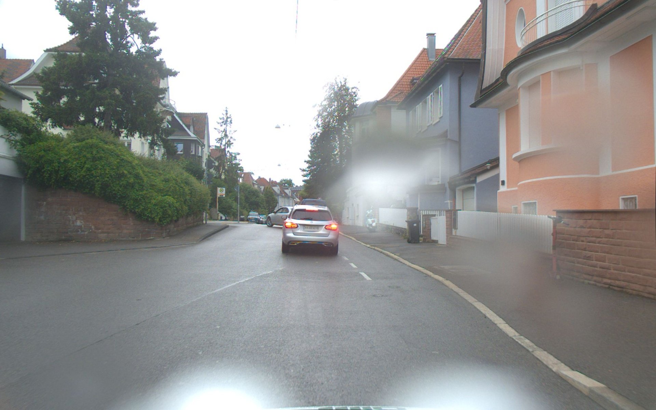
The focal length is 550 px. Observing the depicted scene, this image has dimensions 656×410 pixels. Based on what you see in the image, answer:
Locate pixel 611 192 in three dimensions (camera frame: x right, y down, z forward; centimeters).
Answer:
(668, -22, 1322)

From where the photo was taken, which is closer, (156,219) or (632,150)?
(632,150)

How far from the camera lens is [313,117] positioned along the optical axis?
174 feet

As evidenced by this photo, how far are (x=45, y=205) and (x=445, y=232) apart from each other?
15475 mm

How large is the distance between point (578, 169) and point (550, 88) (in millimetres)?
2172

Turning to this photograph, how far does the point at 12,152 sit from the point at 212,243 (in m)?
8.47

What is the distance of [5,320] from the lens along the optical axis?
23.4 ft

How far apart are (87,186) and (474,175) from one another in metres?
15.6

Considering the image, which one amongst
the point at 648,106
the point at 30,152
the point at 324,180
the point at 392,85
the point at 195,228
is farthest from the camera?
the point at 324,180

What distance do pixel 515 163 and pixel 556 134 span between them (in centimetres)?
428

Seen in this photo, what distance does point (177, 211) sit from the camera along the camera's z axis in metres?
22.8

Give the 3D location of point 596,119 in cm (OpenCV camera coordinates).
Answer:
(655, -195, 1374)

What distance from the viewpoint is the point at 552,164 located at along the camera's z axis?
1446cm

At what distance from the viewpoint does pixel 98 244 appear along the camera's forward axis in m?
19.7

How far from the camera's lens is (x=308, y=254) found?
16368 millimetres

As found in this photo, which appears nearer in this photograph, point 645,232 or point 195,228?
point 645,232

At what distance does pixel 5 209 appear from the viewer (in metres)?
20.5

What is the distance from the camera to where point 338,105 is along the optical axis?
5311 centimetres

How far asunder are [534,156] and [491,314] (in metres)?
8.58

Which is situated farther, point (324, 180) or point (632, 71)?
point (324, 180)

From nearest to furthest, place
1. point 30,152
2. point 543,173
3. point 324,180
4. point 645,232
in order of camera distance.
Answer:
1. point 645,232
2. point 543,173
3. point 30,152
4. point 324,180

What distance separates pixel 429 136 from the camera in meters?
26.8

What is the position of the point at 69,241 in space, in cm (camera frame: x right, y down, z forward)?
(-1046, 150, 2189)
